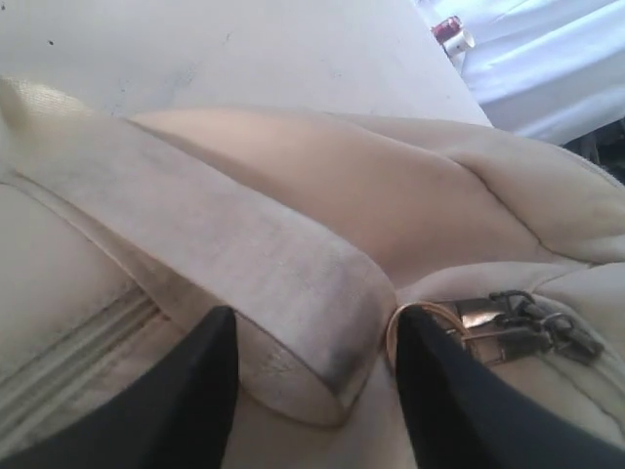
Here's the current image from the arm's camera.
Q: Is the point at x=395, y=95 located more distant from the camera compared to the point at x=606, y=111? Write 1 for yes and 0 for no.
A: 0
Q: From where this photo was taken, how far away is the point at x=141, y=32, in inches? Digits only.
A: 10.2
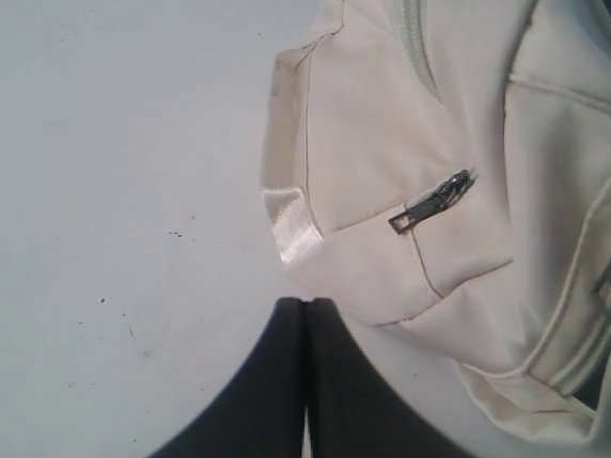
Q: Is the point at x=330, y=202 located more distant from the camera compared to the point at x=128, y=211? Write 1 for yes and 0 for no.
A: 0
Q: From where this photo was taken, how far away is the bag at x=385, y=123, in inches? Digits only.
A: 10.9
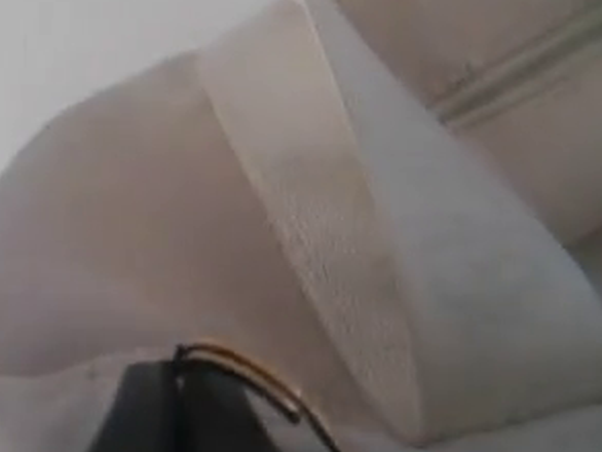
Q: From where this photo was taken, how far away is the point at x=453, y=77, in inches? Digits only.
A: 8.9
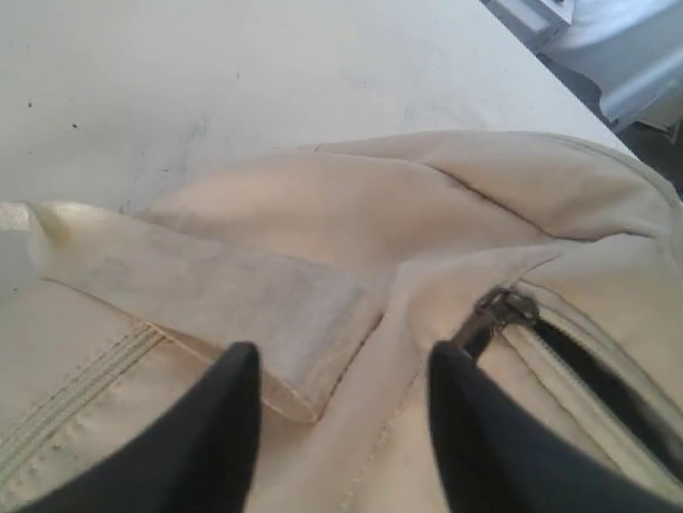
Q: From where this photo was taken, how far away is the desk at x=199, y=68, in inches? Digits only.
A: 14.0
